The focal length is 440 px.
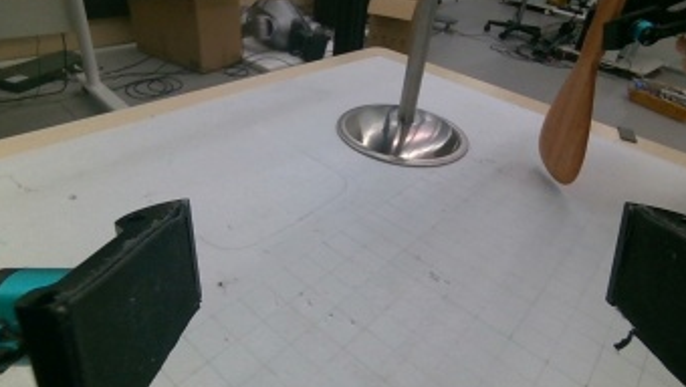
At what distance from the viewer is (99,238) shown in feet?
1.029

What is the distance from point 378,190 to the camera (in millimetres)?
398

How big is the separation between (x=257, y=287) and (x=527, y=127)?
419 mm

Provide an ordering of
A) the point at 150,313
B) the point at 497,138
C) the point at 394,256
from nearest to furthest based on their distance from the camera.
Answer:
the point at 150,313 → the point at 394,256 → the point at 497,138

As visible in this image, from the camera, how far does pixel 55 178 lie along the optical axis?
0.368 meters

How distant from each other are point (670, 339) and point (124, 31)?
2825 mm

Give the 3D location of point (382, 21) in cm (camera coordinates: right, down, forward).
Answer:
(24.2, -105.0, 265.9)

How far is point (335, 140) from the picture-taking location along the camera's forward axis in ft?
1.545

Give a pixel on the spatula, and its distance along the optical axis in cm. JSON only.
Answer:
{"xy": [574, 105], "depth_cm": 38.1}

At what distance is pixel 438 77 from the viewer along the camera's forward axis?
2.207ft

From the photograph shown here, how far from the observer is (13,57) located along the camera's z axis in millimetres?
2129

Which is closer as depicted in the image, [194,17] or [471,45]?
[194,17]

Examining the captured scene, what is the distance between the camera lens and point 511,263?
33.2cm

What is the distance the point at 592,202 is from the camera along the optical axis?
0.418m

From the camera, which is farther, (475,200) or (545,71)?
(545,71)

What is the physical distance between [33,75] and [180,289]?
2.329m

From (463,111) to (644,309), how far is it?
0.518m

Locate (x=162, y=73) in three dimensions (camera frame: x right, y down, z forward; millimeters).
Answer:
(-899, -600, 2218)
